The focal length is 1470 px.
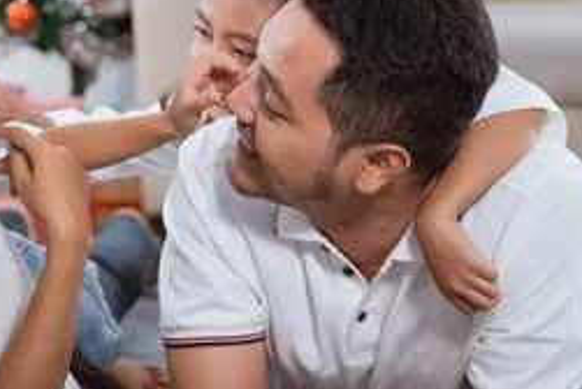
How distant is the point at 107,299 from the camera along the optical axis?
2.21 metres

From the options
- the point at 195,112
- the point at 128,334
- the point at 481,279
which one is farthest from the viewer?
the point at 128,334

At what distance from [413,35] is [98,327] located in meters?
0.66

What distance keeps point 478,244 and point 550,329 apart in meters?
0.11

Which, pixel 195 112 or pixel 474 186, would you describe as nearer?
pixel 474 186

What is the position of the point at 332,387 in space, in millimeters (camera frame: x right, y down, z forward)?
(47, 220, 1686)

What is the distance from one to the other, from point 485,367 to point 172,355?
1.09 ft

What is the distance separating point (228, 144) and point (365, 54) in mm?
266

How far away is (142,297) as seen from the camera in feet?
8.81

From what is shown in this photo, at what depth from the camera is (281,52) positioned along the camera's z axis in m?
1.46

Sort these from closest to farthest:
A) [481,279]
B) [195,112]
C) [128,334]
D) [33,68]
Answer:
[481,279], [195,112], [128,334], [33,68]

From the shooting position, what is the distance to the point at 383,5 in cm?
145

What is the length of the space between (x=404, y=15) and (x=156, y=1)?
1623mm

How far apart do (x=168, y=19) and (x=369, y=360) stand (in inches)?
59.7

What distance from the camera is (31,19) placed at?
345 cm

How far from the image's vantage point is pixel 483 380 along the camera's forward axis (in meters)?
1.52

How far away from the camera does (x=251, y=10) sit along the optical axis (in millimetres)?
1899

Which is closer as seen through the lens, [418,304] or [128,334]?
[418,304]

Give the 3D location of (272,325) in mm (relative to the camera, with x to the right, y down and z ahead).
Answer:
(-21, 145, 1633)

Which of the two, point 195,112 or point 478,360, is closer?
point 478,360

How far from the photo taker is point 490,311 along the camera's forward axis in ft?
5.01

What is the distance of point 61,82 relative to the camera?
4.34 m

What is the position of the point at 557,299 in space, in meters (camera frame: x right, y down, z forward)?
(0.26, 0.10, 1.50)
